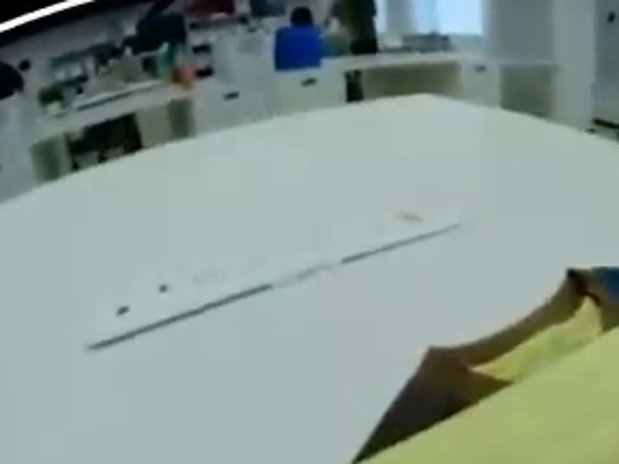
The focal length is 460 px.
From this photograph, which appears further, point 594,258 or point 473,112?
point 473,112

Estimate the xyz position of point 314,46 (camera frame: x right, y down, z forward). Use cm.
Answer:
(2.1, -100.2, 230.0)

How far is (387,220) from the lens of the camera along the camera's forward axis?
370 millimetres

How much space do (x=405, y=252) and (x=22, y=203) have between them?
65.3cm

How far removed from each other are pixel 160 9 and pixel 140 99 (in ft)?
11.40

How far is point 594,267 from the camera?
0.27m

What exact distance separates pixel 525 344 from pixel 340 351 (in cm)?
9.5

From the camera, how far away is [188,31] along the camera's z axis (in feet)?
16.52

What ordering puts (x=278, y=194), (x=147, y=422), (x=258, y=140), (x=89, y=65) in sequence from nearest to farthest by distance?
(x=147, y=422) < (x=278, y=194) < (x=258, y=140) < (x=89, y=65)

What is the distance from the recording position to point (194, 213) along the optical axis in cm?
44.3

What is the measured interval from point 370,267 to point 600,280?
0.498 feet

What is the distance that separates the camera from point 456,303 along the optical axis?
0.25 meters

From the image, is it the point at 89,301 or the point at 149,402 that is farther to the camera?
the point at 89,301

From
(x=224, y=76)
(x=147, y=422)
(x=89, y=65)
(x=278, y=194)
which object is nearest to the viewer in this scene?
(x=147, y=422)

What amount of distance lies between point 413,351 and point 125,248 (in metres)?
0.28

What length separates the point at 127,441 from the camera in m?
0.18

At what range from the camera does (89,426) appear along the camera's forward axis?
0.638 feet

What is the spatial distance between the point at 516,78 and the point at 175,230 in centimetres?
392.7

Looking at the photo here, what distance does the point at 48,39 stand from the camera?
175.03 inches

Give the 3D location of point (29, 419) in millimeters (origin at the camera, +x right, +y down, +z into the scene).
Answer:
(-158, 95, 202)

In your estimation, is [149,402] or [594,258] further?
[594,258]

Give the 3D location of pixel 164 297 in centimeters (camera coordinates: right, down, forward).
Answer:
(-9.9, 4.2, 29.8)

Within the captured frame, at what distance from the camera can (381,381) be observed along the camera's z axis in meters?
0.20
